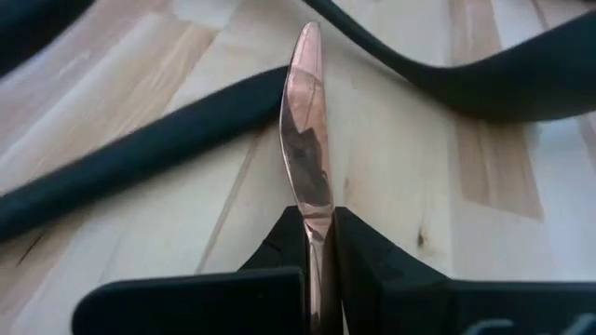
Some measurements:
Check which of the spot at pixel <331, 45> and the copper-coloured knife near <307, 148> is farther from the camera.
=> the spot at pixel <331, 45>
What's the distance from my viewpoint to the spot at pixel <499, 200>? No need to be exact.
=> approx. 13 centimeters
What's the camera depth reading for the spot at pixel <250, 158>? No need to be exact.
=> approx. 12 centimeters
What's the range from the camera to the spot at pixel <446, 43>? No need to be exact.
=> approx. 19 centimeters
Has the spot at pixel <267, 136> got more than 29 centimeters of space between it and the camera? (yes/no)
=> no
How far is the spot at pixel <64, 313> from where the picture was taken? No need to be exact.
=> approx. 9 centimeters
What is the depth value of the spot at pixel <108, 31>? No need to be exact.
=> approx. 15 centimeters
